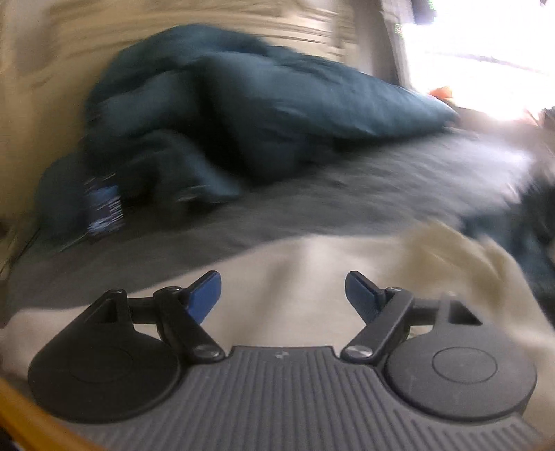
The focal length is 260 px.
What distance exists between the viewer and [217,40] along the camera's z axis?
66.6 cm

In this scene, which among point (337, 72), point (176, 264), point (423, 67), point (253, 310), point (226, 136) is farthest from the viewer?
point (423, 67)

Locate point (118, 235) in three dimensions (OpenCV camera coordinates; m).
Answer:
(-0.312, 0.035, 0.422)

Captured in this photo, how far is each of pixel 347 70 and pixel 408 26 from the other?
130.6 centimetres

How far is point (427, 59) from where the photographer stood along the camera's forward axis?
165.0 centimetres

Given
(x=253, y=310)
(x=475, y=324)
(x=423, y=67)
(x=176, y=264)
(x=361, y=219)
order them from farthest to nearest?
1. (x=423, y=67)
2. (x=361, y=219)
3. (x=176, y=264)
4. (x=253, y=310)
5. (x=475, y=324)

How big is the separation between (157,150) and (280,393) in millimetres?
484

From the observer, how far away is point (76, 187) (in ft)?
1.468

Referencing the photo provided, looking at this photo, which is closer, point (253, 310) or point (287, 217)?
point (253, 310)

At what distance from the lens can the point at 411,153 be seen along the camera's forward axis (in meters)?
0.713

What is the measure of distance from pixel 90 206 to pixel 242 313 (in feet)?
1.392

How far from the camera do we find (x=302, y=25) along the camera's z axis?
1.098 metres

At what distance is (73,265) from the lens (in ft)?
1.112

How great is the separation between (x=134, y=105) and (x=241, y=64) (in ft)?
0.823

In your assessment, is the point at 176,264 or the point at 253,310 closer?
the point at 253,310

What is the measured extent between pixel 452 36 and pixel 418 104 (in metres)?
1.635

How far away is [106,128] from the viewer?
40.2 cm

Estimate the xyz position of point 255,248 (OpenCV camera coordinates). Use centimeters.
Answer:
(-3.8, 4.4, 36.8)

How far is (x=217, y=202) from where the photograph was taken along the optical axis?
0.442m

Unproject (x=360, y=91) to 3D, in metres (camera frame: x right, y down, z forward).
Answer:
(0.226, -0.363, 0.656)

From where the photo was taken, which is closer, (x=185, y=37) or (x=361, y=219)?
(x=361, y=219)

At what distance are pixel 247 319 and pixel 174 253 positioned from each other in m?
0.186

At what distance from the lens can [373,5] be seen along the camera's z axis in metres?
1.315
